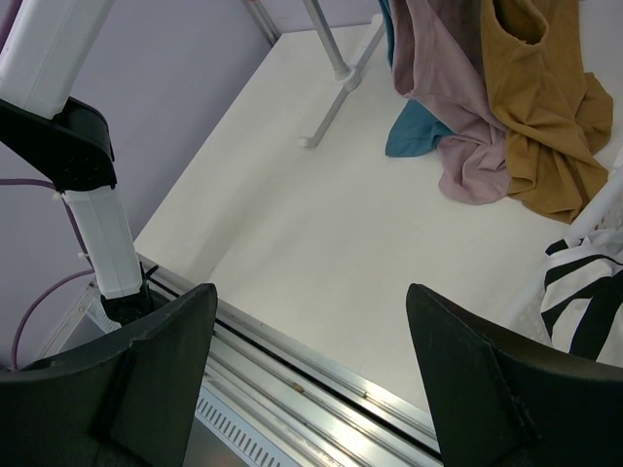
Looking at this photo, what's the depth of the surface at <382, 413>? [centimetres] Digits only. 45.5
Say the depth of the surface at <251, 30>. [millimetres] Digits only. 1022
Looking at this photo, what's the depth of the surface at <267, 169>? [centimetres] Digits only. 78.3
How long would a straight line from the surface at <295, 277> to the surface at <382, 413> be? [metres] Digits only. 0.243
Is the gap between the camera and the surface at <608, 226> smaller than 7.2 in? no
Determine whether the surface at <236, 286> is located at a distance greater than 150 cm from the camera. no
